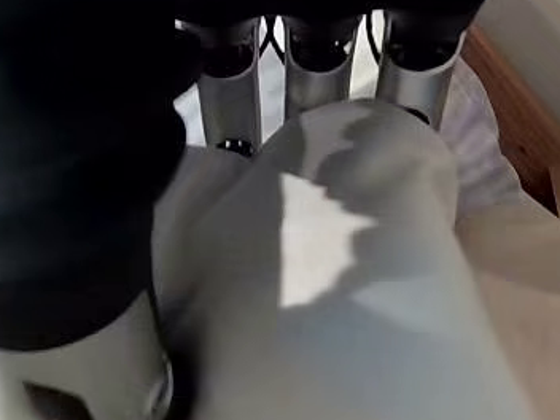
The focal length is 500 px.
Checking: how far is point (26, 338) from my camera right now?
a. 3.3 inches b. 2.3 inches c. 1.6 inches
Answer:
a
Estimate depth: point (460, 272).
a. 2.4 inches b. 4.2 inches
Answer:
b
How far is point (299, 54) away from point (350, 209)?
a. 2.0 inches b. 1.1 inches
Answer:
a
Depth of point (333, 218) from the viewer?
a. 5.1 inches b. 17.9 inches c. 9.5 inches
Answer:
a
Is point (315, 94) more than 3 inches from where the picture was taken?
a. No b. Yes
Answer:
b
